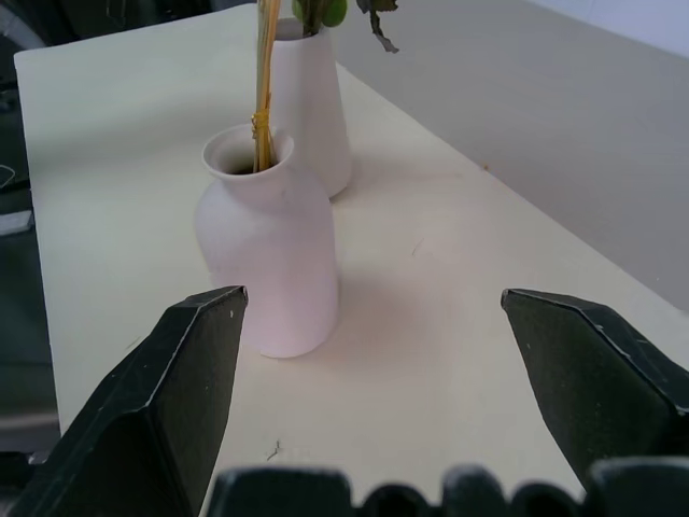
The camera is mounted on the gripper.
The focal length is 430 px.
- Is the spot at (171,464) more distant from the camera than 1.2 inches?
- Yes.
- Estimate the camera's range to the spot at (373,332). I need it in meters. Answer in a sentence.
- The spot at (373,332) appears at a camera distance of 0.295 meters.
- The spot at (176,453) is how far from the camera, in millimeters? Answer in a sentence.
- From where the picture was taken, the spot at (176,453) is about 63 millimeters away.
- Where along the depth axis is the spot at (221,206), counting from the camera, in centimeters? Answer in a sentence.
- The range from the camera to the spot at (221,206) is 20.7 centimeters.
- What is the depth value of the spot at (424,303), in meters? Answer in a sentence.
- The spot at (424,303) sits 0.313 meters from the camera.
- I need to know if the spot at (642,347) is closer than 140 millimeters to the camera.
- Yes.
